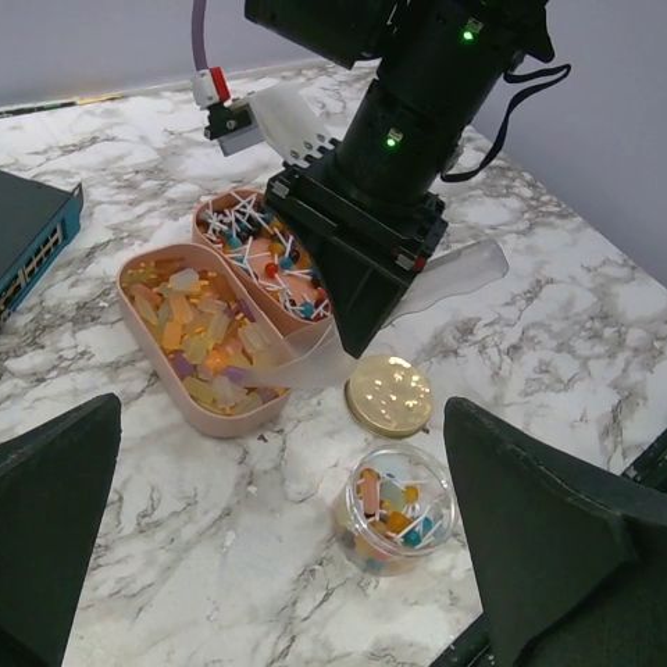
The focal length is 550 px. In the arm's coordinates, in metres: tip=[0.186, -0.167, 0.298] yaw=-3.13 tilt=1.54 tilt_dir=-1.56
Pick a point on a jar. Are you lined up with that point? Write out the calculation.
Jar: at (395, 510)
Where the gripper would land if lowered straight down: (208, 623)
Offset right in the image ≈ 0.133 m
Offset up in the image ≈ 0.079 m
Image right, in the arm's axes = (cos(yaw), sin(yaw)) = (cos(-3.13), sin(-3.13)) = (-1.000, -0.012)
Image up, in the arm's axes = (-sin(yaw), cos(yaw)) = (0.012, -1.000)
Move = offset right × image right + offset up × image up = 0.133 × (-1.000, -0.012) + 0.079 × (0.012, -1.000) = (-0.132, -0.081) m
Goal = tip + move = (0.186, -0.167) + (-0.132, -0.081) = (0.054, -0.248) m
Length of the move = √((-0.132)² + (-0.081)²) = 0.155 m
Lined up (within 0.02 m)? 0.155 ≥ 0.02, so no
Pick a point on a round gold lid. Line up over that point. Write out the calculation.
Round gold lid: at (386, 392)
Where the gripper would land if lowered straight down: (208, 623)
Offset right in the image ≈ 0.141 m
Offset up in the image ≈ 0.198 m
Image right, in the arm's axes = (cos(yaw), sin(yaw)) = (cos(-3.13), sin(-3.13)) = (-1.000, -0.012)
Image up, in the arm's axes = (-sin(yaw), cos(yaw)) = (0.012, -1.000)
Move = offset right × image right + offset up × image up = 0.141 × (-1.000, -0.012) + 0.198 × (0.012, -1.000) = (-0.139, -0.200) m
Goal = tip + move = (0.186, -0.167) + (-0.139, -0.200) = (0.047, -0.367) m
Length of the move = √((-0.139)² + (-0.200)²) = 0.244 m
Already lined up (within 0.02 m)? 0.244 ≥ 0.02, so no
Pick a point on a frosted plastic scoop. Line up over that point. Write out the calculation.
Frosted plastic scoop: at (457, 277)
Where the gripper would land if lowered straight down: (208, 623)
Offset right in the image ≈ 0.114 m
Offset up in the image ≈ 0.149 m
Image right, in the arm's axes = (cos(yaw), sin(yaw)) = (cos(-3.13), sin(-3.13)) = (-1.000, -0.012)
Image up, in the arm's axes = (-sin(yaw), cos(yaw)) = (0.012, -1.000)
Move = offset right × image right + offset up × image up = 0.114 × (-1.000, -0.012) + 0.149 × (0.012, -1.000) = (-0.112, -0.150) m
Goal = tip + move = (0.186, -0.167) + (-0.112, -0.150) = (0.074, -0.317) m
Length of the move = √((-0.112)² + (-0.150)²) = 0.187 m
Already lined up (within 0.02 m)? 0.187 ≥ 0.02, so no
